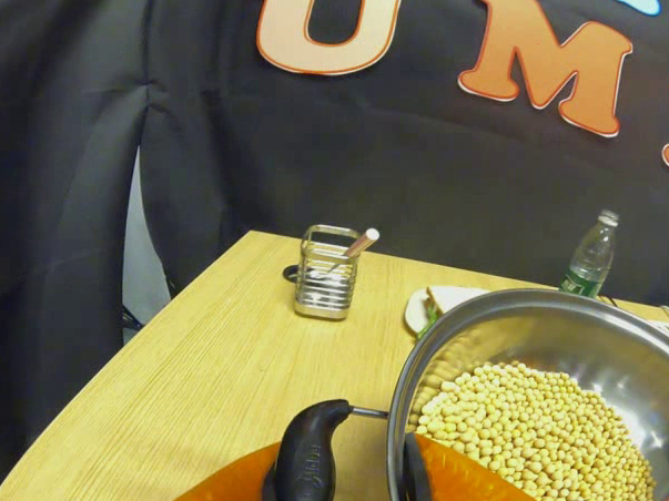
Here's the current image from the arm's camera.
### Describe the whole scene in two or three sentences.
A light wooden table stands in front of a black cloth backdrop decorated with large orange letters. On or above the table are a metal bowl full of pale yellow beans, a metal wire holder, a white plate with food and a plastic bottle. Orange gripper fingers with black parts reach in from the bottom, at the bowl's rim.

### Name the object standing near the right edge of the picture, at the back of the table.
A clear plastic bottle

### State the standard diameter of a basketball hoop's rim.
18 inches (about 46 cm)

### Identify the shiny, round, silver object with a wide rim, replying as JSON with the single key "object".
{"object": "metal bowl"}

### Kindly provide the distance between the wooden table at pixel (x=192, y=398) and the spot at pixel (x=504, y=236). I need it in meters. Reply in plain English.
I get 0.628 m.

